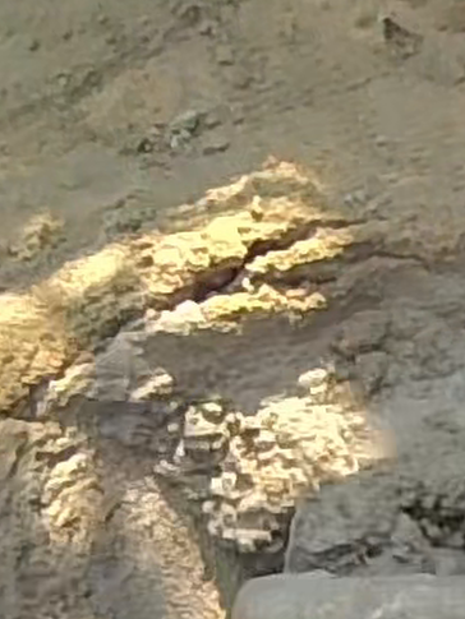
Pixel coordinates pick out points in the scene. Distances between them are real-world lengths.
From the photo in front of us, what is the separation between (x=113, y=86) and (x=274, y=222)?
0.428 m

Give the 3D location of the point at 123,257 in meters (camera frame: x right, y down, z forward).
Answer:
(-0.099, -0.047, 0.923)

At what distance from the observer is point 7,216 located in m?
1.153

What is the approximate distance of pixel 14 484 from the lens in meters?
0.812

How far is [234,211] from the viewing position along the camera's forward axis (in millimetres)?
890

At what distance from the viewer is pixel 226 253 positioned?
2.831 feet

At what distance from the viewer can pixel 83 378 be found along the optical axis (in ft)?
2.787

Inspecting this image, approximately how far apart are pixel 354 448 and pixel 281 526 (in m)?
0.093

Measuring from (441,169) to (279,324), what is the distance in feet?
0.667

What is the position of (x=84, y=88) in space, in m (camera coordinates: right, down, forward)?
(-0.175, -0.261, 1.219)

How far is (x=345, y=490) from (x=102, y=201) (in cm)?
52.0

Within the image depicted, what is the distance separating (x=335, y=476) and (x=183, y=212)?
0.307 metres

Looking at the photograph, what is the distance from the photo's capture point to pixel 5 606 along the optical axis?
0.791 meters

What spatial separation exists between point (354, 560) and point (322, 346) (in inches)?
10.68

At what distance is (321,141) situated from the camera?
1.025 m

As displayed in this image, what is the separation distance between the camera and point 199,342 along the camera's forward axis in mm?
866

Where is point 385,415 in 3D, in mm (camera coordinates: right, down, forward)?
(129, 90, 857)

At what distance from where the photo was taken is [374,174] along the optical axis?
92.4cm
